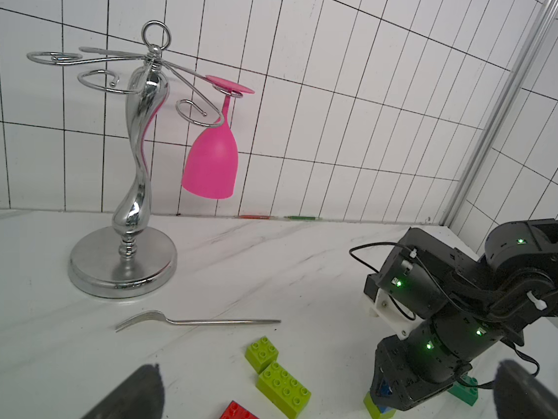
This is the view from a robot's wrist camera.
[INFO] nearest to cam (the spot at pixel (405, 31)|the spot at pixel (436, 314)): the spot at pixel (436, 314)
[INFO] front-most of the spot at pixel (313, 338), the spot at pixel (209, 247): the spot at pixel (313, 338)
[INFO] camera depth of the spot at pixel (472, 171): 36.6 in
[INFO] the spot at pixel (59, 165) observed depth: 24.9 in
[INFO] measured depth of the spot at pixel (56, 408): 15.0 in
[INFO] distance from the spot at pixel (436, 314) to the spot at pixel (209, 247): 16.5 in
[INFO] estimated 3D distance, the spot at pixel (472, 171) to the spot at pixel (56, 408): 40.2 in
